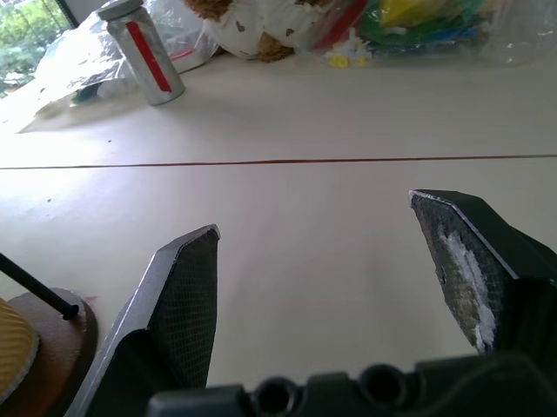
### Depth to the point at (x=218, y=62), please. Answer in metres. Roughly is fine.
0.46 metres.

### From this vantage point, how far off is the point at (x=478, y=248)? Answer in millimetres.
66 millimetres.

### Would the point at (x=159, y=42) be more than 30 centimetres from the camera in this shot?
Yes.

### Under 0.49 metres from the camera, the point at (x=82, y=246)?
Yes.

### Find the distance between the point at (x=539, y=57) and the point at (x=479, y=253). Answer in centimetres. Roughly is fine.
31 centimetres.

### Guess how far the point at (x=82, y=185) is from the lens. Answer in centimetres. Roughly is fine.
29 centimetres.

